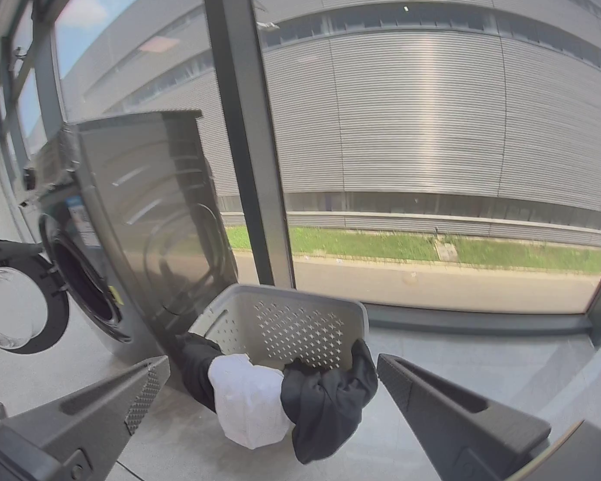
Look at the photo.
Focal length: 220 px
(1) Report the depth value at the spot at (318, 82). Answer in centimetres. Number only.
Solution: 57.6
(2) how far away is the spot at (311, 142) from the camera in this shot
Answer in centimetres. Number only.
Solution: 66.9
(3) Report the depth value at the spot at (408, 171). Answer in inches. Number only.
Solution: 25.0
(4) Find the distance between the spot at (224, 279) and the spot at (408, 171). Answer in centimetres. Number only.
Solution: 68.9
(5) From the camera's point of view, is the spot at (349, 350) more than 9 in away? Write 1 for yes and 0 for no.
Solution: 1
